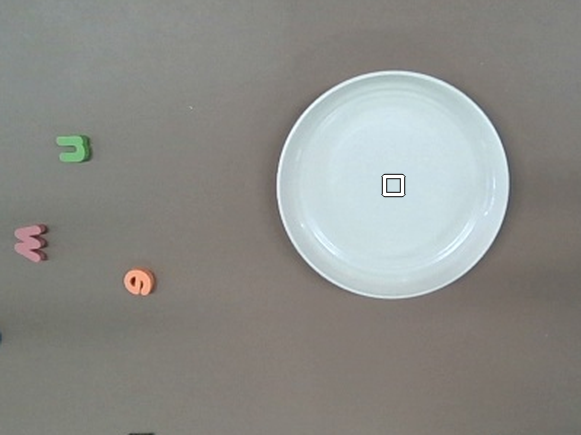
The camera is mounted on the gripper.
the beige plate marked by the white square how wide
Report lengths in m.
0.199
